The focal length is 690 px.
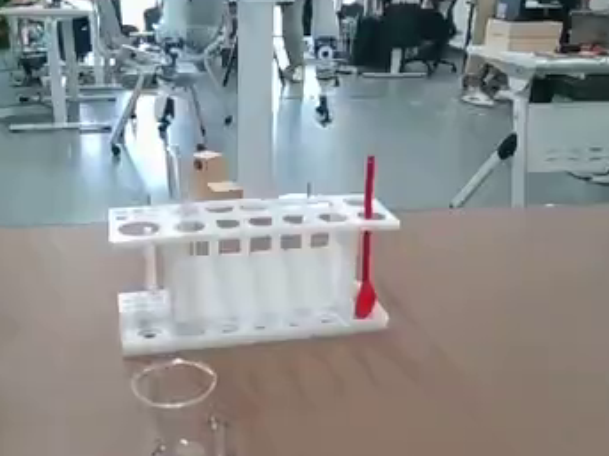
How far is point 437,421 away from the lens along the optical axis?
1.503ft

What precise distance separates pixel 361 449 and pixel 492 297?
0.886 ft

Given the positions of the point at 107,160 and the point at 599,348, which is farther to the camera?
the point at 107,160

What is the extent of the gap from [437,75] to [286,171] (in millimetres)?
3848

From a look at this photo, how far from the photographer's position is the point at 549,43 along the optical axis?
257.2cm

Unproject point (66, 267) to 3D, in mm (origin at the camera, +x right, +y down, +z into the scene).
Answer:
(-236, 39, 670)

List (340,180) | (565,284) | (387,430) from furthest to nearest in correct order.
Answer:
(340,180) > (565,284) > (387,430)

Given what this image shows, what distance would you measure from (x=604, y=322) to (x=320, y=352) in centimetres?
25.9

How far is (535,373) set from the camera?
52.1 cm

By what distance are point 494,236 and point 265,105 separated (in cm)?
164.4

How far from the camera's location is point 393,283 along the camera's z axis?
0.667 m

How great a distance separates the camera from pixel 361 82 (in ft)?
21.633

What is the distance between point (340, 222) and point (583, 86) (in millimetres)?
2550

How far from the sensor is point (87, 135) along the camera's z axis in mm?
4406

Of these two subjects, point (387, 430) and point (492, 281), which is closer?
point (387, 430)

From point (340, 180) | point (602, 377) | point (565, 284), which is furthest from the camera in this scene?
point (340, 180)

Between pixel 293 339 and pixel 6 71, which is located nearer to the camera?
pixel 293 339

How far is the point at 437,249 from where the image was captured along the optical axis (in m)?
0.751

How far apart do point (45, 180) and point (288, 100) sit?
2582mm

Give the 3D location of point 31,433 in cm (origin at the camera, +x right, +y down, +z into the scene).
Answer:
(-17.7, 13.3, 42.3)

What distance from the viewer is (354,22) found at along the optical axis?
7136 millimetres

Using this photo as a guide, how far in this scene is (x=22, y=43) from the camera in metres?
5.930

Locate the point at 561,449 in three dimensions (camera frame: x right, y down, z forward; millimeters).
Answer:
(165, 142, 435)
